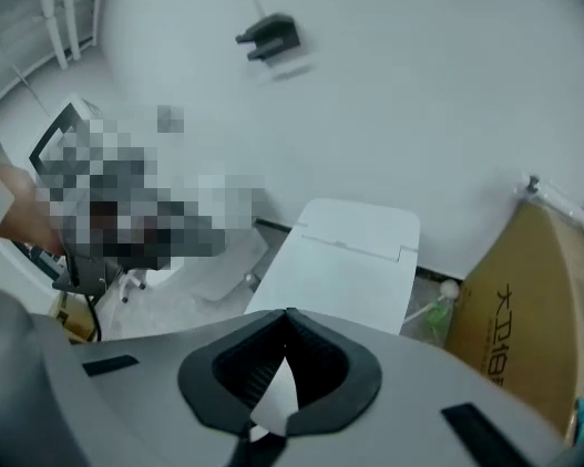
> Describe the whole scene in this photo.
A grey and black gripper fills the bottom of the view, facing a plain pale wall with a white, rounded panel-like object in front of it. A brown cardboard box with dark printed characters stands on the right, and a black device is near the top. On the left, part of an arm is visible beside a pixelated area.
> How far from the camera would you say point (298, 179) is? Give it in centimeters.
The range from the camera to point (298, 179) is 80.8 centimeters.
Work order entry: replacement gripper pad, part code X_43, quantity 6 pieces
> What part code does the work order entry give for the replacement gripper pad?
The part code is X_43.
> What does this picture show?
It shows a gripper's view of a room with a pale wall, a white rounded panel-like object, a cardboard box and a partly pixelated area on the left.
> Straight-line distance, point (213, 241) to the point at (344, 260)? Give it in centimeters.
As the crow flies, point (213, 241) to the point at (344, 260) is 37.2 centimeters.
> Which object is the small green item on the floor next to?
It is next to the brown cardboard box.
